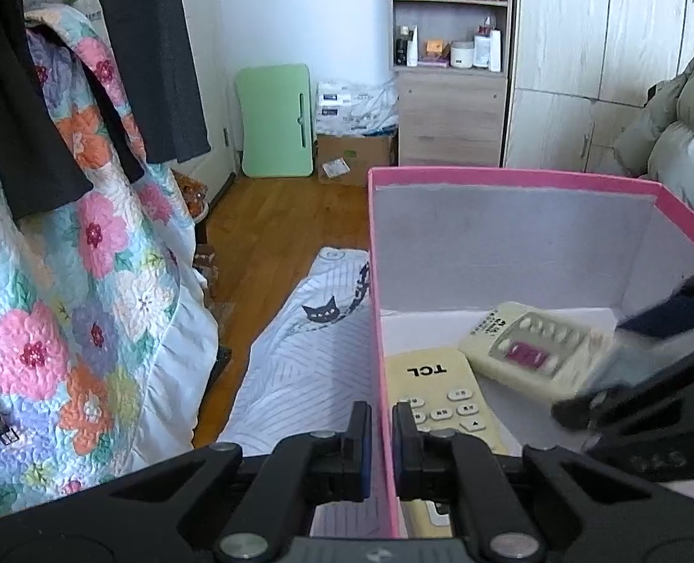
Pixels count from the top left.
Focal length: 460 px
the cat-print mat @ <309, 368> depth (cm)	28.0
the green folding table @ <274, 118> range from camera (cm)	217.3
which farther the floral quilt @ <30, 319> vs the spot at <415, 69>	spot at <415, 69>
